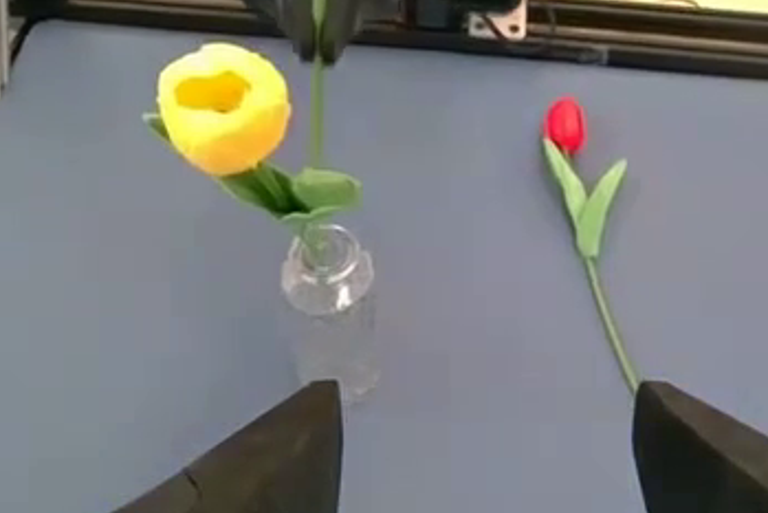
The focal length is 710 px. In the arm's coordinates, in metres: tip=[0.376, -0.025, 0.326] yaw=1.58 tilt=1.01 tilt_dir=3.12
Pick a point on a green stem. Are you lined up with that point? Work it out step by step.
Green stem: pixel (588, 260)
Where the gripper would land if lowered straight down: below the picture
Gap right in the picture ≈ 0.125 m
Gap up in the picture ≈ 0.297 m
Picture right, in the arm's axes = (cos(yaw), sin(yaw)) = (cos(1.58), sin(1.58)) = (-0.009, 1.000)
Picture up, in the arm's axes = (-sin(yaw), cos(yaw)) = (-1.000, -0.009)
Move = gap right · picture right + gap up · picture up = 0.125 · (-0.009, 1.000) + 0.297 · (-1.000, -0.009) = (-0.298, 0.122) m
Goal = tip + move = (0.376, -0.025) + (-0.298, 0.122) = (0.078, 0.097) m
Distance to move = √((-0.298)² + 0.122²) = 0.322 m
Lined up (within 0.02 m)? 0.322 ≥ 0.02, so no
